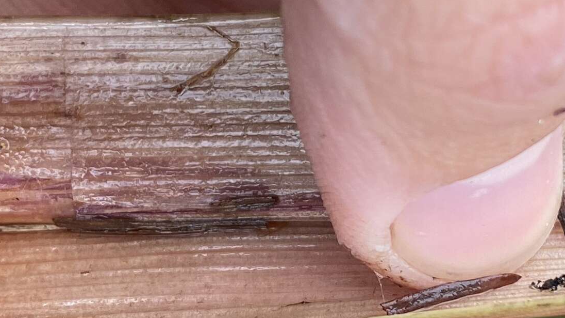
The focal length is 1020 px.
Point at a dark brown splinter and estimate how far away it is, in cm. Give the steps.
Pixel: (154, 224)
Opposite edges: (53, 224), (266, 224)
Span in pixels = 266 − 53 = 213 px
Real span ≈ 1.8 cm
Depth = focal length × real span ÷ span in pixels = 1020 × 1.8 ÷ 213 = 8.6 cm
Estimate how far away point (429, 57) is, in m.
0.061
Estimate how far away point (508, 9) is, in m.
0.060
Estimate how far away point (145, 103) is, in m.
0.087
